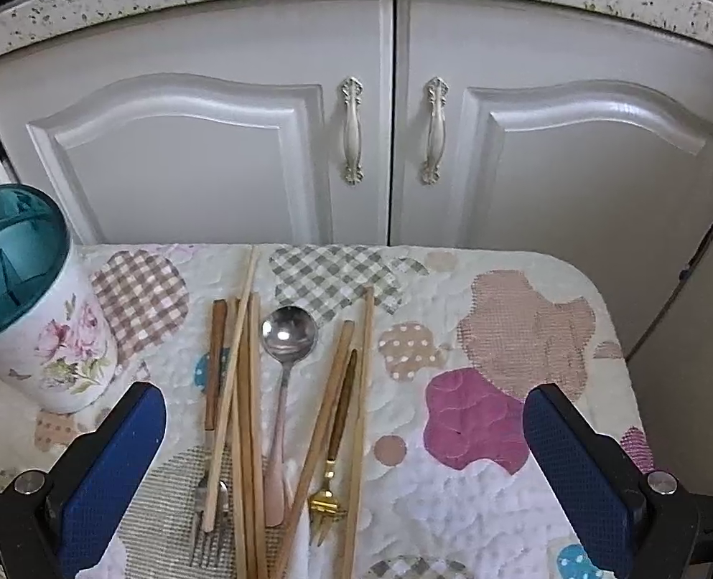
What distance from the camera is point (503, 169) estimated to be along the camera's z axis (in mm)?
404

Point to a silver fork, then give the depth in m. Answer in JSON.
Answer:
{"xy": [222, 496], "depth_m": 0.250}

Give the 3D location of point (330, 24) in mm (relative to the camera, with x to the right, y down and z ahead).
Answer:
(-18, -205, 299)

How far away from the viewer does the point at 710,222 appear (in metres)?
0.430

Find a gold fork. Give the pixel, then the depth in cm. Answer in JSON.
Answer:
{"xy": [324, 496], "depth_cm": 25.1}

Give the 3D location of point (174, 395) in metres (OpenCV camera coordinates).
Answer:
(-0.131, 0.079, 0.296)

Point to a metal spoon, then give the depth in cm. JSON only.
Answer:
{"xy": [286, 351], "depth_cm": 30.9}

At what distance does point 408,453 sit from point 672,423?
1.825 ft

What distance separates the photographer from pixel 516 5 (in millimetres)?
274

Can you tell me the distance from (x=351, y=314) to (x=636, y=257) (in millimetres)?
394

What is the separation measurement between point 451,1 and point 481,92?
0.290 feet

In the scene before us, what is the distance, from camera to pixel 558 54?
30.6cm

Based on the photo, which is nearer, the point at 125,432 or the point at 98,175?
the point at 125,432

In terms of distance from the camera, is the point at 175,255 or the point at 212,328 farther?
the point at 175,255

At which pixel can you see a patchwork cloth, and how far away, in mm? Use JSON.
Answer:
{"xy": [505, 401], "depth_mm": 293}

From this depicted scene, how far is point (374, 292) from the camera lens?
14.08 inches

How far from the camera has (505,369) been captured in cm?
30.9

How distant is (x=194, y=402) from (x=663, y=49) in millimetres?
488

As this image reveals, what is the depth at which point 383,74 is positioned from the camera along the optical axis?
33.4 centimetres

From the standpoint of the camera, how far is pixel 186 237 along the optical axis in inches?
18.72

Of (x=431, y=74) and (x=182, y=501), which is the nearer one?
(x=182, y=501)
